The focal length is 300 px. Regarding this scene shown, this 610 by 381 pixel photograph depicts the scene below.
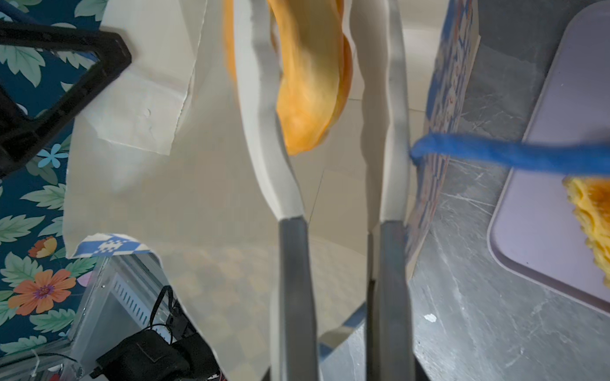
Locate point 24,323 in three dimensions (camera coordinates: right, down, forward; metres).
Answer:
(-0.490, 0.221, 0.593)

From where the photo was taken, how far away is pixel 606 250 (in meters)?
0.226

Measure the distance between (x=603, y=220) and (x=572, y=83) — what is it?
0.136m

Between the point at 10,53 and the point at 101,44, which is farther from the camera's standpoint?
the point at 10,53

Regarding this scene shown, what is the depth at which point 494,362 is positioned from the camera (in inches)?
11.52

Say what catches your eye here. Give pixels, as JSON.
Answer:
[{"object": "blue cord", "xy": [586, 157]}]

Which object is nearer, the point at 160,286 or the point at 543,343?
the point at 543,343

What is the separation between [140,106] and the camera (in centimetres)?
20.2

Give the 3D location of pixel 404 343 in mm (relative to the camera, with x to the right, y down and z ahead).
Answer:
(22, 31, 60)

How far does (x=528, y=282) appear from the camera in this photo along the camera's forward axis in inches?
11.11

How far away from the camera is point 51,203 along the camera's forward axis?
53.7 cm

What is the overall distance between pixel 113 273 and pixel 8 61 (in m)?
0.352

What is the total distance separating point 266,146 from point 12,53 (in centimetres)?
51.8

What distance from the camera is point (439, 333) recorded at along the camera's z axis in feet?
1.057

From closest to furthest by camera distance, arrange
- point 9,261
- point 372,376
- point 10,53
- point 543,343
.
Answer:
point 372,376 → point 543,343 → point 10,53 → point 9,261

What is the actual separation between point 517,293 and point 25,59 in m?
0.657

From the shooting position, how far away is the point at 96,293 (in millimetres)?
632

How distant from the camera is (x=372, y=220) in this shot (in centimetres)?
7.3
